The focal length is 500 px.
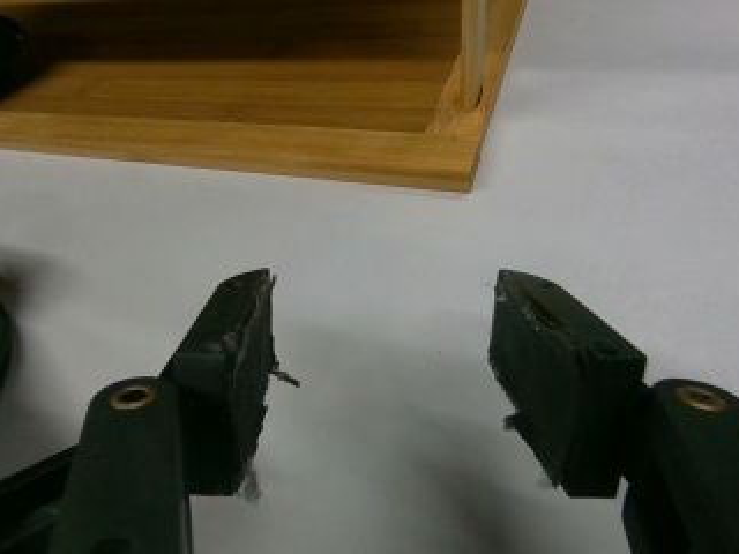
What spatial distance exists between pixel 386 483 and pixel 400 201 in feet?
0.316

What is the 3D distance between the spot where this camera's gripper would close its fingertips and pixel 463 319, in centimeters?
4.0

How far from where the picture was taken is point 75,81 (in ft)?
0.908

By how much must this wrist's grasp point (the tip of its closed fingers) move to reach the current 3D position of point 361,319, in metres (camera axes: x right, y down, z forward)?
(-0.004, 0.006, 0.036)

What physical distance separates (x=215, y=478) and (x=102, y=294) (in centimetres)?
12.3

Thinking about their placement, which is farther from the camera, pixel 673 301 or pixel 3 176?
pixel 3 176

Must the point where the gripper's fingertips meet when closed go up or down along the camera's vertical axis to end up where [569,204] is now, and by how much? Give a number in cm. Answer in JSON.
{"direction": "up", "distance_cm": 3.0}

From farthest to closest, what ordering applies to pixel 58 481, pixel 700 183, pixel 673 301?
pixel 700 183 → pixel 673 301 → pixel 58 481

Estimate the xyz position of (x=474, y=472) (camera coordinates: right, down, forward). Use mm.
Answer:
(24, 45, 117)

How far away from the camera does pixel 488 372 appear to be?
13.3 cm

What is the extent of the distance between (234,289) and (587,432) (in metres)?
0.061

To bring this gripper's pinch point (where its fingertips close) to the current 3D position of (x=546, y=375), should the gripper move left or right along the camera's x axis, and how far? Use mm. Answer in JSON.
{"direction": "right", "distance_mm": 25}

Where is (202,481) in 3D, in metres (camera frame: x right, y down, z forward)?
(-0.025, 0.031, 0.074)

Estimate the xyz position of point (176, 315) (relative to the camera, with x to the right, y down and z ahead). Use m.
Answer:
(-0.063, 0.012, 0.160)

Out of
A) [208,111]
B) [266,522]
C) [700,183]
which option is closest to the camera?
[266,522]

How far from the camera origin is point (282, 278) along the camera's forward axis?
16.3cm

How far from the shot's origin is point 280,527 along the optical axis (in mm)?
115

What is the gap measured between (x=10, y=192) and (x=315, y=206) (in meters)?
0.152

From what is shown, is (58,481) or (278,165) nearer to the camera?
(58,481)

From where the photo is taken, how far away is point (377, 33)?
253mm

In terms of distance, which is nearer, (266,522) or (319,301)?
(266,522)

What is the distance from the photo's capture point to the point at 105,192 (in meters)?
0.209

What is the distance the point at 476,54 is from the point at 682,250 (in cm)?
9.2

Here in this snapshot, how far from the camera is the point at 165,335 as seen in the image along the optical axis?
0.155 m

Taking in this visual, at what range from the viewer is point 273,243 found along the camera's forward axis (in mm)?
174

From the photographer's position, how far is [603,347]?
0.071m

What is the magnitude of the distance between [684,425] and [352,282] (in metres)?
0.106
